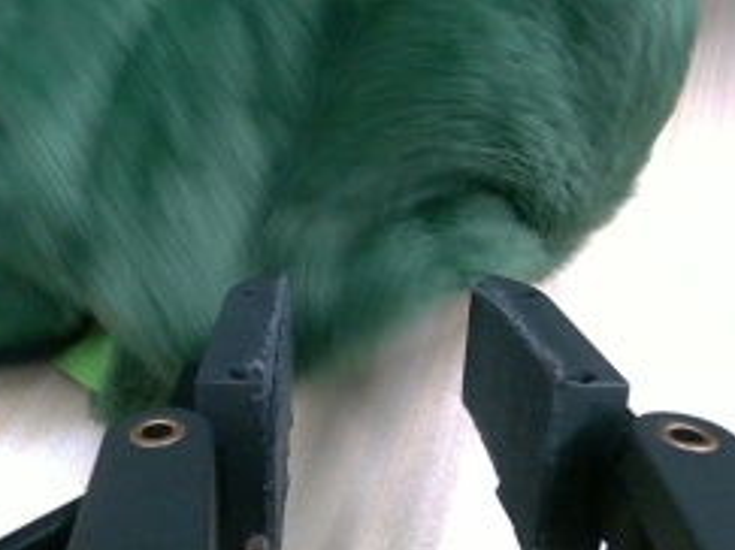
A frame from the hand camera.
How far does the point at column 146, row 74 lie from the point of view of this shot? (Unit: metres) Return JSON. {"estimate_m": 0.131}
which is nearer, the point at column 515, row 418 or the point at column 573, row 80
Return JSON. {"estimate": "point at column 515, row 418"}
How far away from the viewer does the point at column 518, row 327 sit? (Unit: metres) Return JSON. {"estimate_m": 0.088}
